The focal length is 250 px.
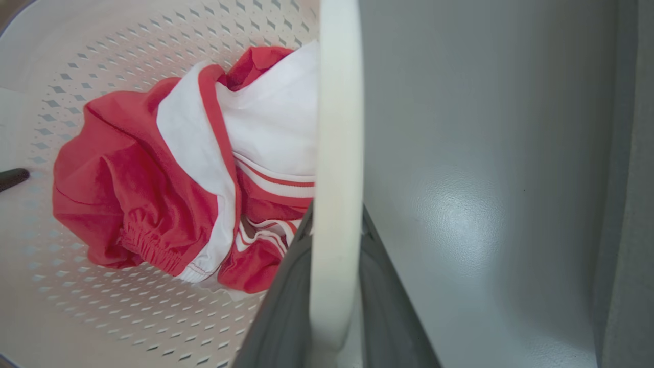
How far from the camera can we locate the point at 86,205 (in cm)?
16.4

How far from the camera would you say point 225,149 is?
0.18 m

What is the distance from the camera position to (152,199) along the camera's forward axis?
0.573 feet

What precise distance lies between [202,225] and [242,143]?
0.07m

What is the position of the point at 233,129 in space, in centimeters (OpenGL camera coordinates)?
(-7.1, 3.8, -18.5)

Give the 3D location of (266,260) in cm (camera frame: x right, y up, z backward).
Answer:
(-4.8, -6.2, -19.2)

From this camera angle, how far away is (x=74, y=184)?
162 mm

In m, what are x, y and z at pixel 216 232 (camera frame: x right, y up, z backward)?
(-0.085, -0.039, -0.188)

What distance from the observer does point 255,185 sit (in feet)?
0.63

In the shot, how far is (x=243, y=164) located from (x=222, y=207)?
37mm

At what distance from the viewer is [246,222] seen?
200 mm

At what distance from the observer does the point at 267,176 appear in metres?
0.19

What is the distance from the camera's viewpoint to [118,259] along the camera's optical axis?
0.20 meters

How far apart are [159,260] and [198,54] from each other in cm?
15.6

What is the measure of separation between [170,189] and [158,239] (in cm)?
3.9

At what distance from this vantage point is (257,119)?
0.19 m
